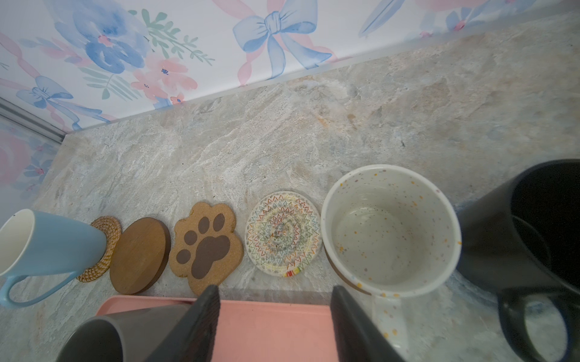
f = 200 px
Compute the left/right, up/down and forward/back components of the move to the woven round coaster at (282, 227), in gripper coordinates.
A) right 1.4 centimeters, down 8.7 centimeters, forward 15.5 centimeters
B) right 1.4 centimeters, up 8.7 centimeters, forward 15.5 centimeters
A) right 1.4 centimeters, down 8.7 centimeters, forward 15.5 centimeters

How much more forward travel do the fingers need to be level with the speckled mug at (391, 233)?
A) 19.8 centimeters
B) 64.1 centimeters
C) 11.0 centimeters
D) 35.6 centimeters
C) 11.0 centimeters

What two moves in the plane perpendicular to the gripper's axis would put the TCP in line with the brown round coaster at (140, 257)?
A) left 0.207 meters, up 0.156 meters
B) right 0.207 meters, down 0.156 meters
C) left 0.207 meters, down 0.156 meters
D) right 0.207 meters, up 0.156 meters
C) left 0.207 meters, down 0.156 meters

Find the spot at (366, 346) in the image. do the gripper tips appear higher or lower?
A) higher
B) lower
A) higher

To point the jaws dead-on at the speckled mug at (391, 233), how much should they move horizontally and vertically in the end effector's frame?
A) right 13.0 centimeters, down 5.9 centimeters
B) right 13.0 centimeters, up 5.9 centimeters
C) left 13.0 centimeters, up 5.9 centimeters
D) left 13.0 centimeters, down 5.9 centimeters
A) right 13.0 centimeters, down 5.9 centimeters

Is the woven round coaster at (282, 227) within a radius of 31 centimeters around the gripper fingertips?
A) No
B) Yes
B) Yes

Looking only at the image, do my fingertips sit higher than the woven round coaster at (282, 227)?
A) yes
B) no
B) no

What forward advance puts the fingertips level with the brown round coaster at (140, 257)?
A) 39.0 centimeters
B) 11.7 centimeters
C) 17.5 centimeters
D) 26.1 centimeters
C) 17.5 centimeters

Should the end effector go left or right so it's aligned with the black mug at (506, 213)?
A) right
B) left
A) right

